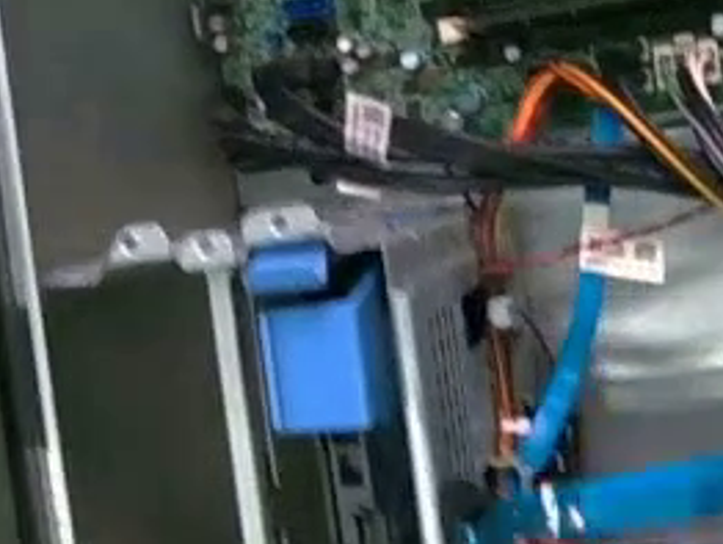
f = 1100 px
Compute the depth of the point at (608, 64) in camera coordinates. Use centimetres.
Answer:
about 33.0cm
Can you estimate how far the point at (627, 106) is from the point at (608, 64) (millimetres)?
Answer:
about 39mm
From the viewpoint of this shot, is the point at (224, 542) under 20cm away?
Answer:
no
